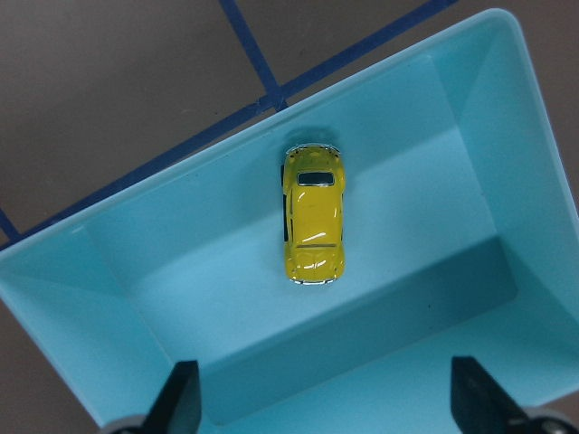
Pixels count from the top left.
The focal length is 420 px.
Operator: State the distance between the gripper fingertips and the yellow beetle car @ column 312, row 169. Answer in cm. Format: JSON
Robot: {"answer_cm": 16.6}
